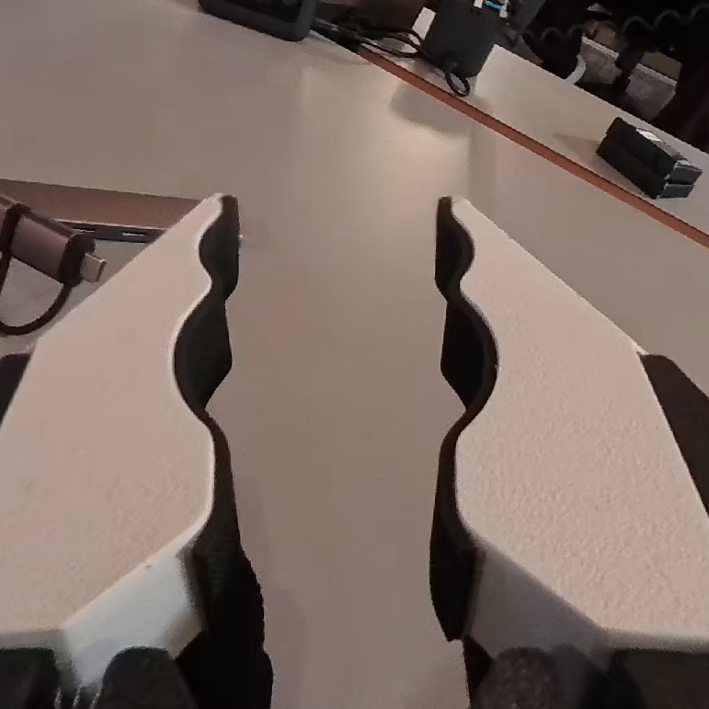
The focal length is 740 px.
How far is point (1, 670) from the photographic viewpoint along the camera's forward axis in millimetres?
64

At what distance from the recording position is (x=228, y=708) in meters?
0.175

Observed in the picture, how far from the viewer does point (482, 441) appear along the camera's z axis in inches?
3.28

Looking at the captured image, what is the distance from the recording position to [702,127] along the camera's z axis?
203.4 cm
